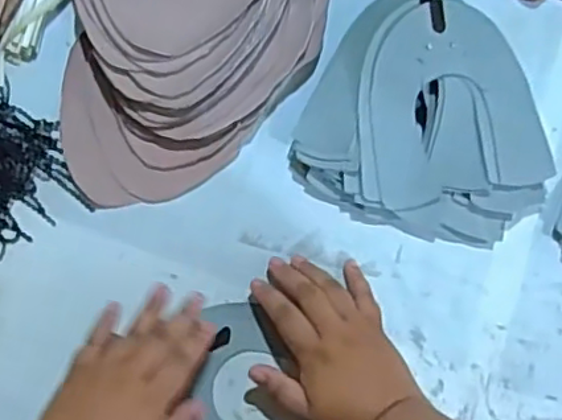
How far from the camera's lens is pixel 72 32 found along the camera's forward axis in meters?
0.664

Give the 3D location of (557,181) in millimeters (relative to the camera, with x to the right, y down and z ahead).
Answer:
(237, -24, 655)

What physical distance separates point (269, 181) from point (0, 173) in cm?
23.1

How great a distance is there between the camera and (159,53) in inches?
23.98

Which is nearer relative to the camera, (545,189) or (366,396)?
(366,396)

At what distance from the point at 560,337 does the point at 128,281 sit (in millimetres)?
361

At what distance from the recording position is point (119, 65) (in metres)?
0.608

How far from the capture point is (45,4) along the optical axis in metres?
0.657

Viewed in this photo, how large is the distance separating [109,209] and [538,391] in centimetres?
38.6

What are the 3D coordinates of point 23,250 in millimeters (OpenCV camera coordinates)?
(-219, 34, 606)

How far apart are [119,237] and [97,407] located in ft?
0.567

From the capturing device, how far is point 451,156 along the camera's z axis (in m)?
0.631

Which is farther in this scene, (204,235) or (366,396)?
(204,235)

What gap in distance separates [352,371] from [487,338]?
138 millimetres

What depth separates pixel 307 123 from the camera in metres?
0.633

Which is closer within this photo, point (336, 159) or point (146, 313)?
point (146, 313)

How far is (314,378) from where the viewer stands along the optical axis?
0.550 meters

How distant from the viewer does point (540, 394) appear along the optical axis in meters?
0.613

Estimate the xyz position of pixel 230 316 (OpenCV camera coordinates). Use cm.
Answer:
(-4.2, 8.8, 60.5)

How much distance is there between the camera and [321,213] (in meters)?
0.635

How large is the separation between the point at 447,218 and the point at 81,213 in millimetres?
312
